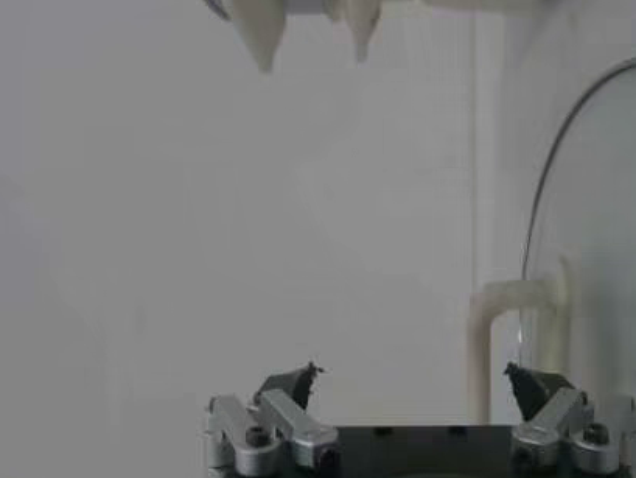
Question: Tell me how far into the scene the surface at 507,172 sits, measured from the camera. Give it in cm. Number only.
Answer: 43.5

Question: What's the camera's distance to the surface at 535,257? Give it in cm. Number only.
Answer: 35.3

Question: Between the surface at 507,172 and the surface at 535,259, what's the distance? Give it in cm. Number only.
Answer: 11.1

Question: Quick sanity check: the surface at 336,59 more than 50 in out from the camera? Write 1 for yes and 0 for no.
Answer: 0

